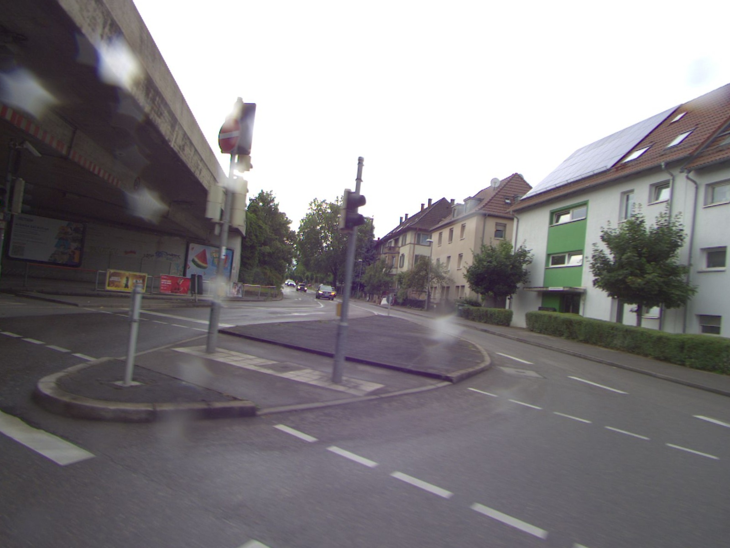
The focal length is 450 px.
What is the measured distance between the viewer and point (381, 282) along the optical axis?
61706 millimetres

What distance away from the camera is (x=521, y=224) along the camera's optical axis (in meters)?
33.7

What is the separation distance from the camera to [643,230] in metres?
19.3

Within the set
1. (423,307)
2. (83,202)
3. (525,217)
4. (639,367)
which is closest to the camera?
(639,367)

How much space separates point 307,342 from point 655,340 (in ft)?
46.1

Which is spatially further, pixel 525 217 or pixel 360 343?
pixel 525 217

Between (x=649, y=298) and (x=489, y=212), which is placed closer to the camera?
(x=649, y=298)

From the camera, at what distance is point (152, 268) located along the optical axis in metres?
31.6

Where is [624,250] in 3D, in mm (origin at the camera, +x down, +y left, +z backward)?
(-955, -11116, -19447)

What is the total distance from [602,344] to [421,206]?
5361 centimetres

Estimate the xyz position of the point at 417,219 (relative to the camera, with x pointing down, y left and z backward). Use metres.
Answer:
(-7.72, -7.73, -66.65)

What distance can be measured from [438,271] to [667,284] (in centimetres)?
2704

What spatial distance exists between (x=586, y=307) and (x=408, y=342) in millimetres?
18068

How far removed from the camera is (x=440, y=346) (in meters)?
12.1

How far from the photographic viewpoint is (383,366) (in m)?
8.27

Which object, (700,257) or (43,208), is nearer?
(700,257)

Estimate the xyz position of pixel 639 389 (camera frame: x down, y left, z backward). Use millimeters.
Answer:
(2555, -6317, -10387)

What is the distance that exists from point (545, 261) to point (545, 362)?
1890cm

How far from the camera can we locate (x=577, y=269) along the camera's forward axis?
89.2 ft

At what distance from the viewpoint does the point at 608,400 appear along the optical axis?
8.27 m

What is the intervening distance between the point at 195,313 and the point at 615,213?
22.1 m

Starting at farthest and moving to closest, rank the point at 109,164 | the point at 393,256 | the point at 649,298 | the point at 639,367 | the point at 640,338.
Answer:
the point at 393,256
the point at 649,298
the point at 640,338
the point at 109,164
the point at 639,367

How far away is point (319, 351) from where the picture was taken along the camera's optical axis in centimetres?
892
